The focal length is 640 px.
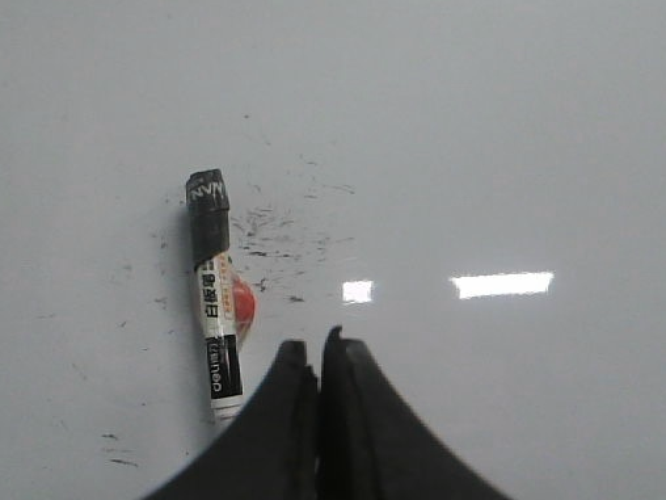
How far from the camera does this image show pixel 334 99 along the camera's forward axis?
1.135ft

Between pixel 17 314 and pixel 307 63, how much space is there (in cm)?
19.7

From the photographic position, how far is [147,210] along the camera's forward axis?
332 millimetres

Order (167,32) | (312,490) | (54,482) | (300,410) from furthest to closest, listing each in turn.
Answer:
(167,32) > (54,482) > (300,410) > (312,490)

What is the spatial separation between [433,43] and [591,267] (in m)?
0.147

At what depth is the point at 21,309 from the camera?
1.056 feet

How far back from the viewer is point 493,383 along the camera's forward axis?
329 millimetres

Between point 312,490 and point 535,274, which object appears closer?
point 312,490

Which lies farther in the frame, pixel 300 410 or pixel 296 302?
pixel 296 302

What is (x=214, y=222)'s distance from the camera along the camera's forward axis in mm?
305

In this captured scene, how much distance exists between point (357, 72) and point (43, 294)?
7.85 inches

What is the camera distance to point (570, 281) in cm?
33.9

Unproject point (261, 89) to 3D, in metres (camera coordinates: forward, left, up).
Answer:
(0.344, 0.038, 0.086)

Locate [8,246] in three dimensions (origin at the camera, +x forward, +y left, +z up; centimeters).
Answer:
(32.6, 16.4, 0.2)

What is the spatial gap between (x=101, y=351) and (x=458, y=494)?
0.282m

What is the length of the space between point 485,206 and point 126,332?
19.7 cm

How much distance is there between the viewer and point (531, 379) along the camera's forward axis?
1.083 feet

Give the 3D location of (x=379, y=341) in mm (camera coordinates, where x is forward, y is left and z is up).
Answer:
(329, -24, -47)

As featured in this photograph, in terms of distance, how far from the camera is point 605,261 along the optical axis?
341 millimetres

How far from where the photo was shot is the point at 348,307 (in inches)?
13.02

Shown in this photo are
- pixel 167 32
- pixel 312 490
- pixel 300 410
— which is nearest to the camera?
pixel 312 490

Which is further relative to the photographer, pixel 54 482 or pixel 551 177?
pixel 551 177

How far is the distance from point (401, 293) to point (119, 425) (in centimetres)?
15.5
